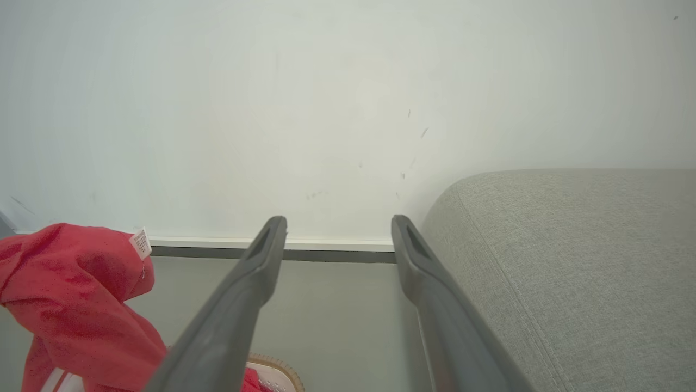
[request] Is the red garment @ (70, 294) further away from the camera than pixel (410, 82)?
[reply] no
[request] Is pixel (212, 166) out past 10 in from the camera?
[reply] yes
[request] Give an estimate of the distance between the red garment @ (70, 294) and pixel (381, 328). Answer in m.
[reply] around 0.481 m
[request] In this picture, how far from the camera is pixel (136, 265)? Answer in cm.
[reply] around 25.7 cm
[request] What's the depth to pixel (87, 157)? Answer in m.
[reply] around 0.564 m
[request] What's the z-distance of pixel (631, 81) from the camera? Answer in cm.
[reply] around 40.2 cm
